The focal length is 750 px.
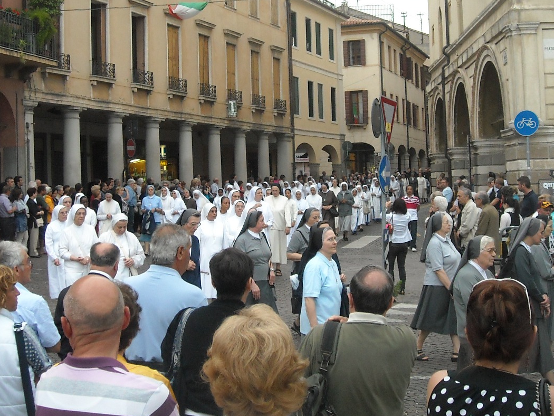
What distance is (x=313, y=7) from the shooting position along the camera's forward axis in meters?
43.0

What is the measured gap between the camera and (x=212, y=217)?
12229 mm

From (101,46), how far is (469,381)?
24.9m

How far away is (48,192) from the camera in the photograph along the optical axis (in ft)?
66.2

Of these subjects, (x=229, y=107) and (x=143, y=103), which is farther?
(x=229, y=107)

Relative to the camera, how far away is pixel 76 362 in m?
2.93

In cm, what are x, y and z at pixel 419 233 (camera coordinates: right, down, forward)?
(483, 85, 2542)

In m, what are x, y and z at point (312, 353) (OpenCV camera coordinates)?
(0.19, 0.76, 3.95)

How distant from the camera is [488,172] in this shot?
27.2 m

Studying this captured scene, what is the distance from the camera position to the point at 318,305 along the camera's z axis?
625 cm

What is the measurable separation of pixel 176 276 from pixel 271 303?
12.0ft

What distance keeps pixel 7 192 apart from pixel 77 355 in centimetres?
1595

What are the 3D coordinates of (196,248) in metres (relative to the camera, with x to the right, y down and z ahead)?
(-1.04, 0.52, 9.68)

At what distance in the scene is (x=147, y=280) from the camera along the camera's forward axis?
4958 millimetres

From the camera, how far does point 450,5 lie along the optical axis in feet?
104

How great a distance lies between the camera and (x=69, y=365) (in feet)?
9.64

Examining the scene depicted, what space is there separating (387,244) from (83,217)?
692 centimetres

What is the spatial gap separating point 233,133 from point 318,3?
453 inches

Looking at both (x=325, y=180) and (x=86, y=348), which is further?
(x=325, y=180)

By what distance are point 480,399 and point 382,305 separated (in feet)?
3.92

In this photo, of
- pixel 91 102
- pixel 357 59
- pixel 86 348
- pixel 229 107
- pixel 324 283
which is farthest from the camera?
pixel 357 59

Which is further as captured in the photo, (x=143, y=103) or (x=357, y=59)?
(x=357, y=59)

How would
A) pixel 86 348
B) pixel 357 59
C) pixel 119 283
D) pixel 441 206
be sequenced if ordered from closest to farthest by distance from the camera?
pixel 86 348, pixel 119 283, pixel 441 206, pixel 357 59
